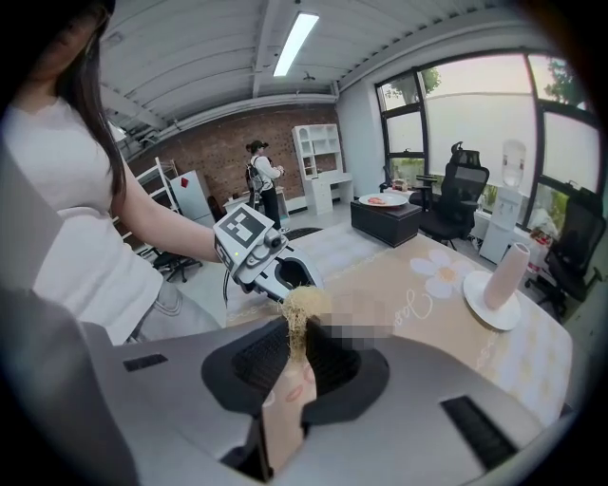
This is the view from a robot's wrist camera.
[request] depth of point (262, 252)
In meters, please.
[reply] 0.21 m
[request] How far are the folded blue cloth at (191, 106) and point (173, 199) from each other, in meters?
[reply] no folded blue cloth in this image
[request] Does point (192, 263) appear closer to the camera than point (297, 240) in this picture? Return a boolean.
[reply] false
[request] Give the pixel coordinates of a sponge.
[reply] (298, 310)
